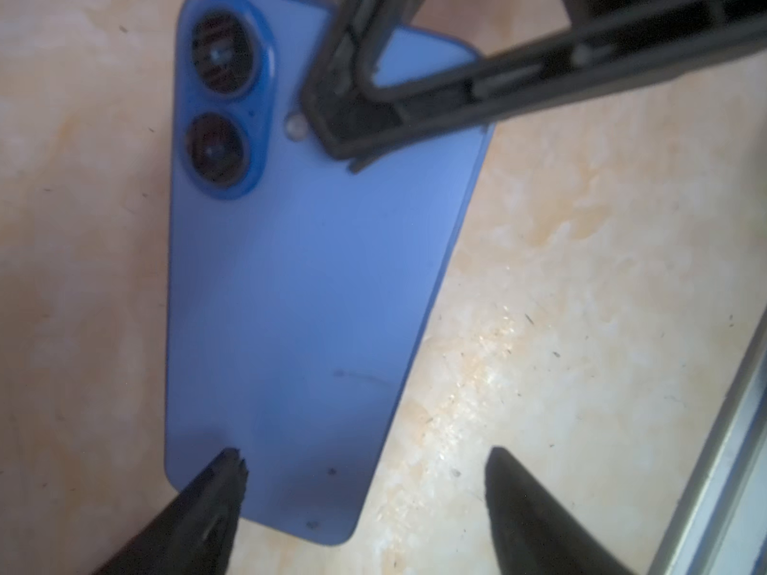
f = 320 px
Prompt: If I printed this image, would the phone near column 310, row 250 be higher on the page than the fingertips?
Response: Yes.

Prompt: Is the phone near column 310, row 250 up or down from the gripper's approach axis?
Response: Move the gripper up.

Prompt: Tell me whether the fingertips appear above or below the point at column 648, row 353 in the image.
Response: In the image, the fingertips are below the point at column 648, row 353.

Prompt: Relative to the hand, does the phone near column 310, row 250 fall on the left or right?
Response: Left, as far as I can tell.

